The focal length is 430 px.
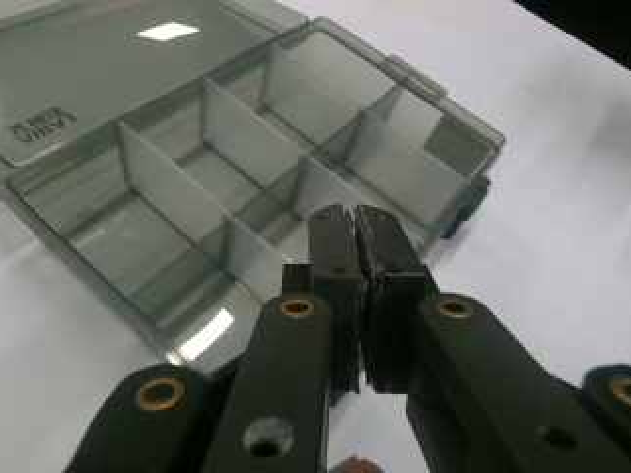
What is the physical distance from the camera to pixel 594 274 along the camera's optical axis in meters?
0.258

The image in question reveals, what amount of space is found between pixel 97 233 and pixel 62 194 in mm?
26

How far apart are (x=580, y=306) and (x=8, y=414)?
10.82 inches

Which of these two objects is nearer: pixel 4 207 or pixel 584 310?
pixel 4 207

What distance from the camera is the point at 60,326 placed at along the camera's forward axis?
0.546 ft

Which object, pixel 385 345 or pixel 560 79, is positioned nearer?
pixel 385 345

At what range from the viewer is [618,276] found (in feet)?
0.861

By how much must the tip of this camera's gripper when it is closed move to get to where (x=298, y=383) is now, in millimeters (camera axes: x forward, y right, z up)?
(-55, -9, -17)

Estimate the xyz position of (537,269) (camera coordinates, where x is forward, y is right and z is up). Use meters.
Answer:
(0.249, 0.128, -0.019)

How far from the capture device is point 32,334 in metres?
0.162

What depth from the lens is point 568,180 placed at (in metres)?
0.301

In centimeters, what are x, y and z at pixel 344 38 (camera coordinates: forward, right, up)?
(25.5, 1.7, 11.8)

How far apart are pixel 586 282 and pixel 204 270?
0.219 meters

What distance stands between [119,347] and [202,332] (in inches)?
1.28

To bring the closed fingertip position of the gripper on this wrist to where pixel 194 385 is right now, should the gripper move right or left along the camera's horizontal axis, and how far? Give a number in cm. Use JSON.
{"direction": "left", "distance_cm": 2.4}

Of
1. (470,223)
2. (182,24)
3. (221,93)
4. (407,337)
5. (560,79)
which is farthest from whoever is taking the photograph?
(560,79)

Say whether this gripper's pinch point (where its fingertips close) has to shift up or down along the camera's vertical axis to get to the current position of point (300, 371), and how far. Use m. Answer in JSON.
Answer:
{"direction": "down", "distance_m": 0.016}

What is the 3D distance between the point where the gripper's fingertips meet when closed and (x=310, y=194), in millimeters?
96

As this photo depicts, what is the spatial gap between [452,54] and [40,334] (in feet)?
1.133

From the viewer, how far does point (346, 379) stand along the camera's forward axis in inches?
3.19

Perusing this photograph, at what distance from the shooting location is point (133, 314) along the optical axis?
136 millimetres

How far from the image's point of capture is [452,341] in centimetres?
6.5

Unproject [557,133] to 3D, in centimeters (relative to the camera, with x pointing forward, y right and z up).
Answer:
(32.9, 18.4, 7.9)

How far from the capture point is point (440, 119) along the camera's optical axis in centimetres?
24.9

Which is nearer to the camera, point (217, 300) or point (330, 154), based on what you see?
point (217, 300)

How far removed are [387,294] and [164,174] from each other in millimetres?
130

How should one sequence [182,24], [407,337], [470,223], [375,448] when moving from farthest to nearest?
[182,24]
[470,223]
[375,448]
[407,337]
